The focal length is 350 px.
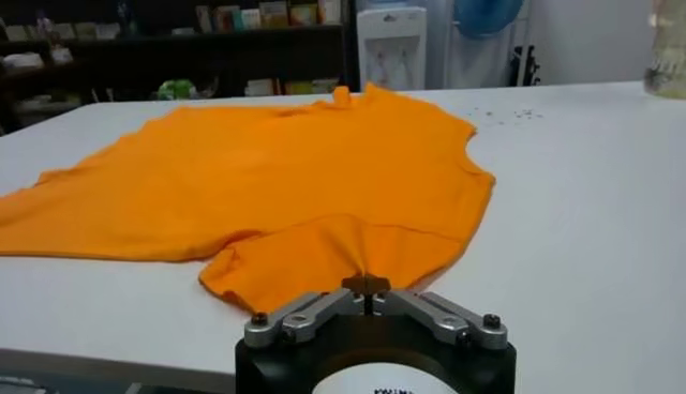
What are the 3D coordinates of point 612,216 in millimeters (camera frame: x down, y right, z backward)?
(16, 225, -295)

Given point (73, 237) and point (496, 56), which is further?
point (496, 56)

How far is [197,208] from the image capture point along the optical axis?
35.5 centimetres

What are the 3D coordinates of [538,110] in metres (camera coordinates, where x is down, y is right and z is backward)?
(-0.133, 0.291, -0.529)

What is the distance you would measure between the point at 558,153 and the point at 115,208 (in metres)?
0.498

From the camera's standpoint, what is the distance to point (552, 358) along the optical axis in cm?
19.1

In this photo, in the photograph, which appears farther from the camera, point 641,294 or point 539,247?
point 539,247

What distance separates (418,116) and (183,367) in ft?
1.464

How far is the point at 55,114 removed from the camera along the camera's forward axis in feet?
7.116

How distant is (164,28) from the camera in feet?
6.632

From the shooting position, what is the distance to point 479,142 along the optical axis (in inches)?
17.55

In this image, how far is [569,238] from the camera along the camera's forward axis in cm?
27.5

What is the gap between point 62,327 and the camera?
238mm

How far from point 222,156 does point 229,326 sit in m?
0.289

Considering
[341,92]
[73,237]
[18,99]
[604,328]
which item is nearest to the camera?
[604,328]

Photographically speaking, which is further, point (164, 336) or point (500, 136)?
point (500, 136)

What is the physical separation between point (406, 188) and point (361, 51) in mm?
1382

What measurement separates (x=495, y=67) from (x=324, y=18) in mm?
946

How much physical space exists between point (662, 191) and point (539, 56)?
5.913 feet

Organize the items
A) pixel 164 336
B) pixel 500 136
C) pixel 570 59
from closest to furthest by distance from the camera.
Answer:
pixel 164 336 < pixel 500 136 < pixel 570 59

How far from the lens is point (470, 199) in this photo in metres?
0.330

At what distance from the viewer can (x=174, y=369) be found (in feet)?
0.675

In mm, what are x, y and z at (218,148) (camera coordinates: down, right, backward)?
(-71, -181, -492)
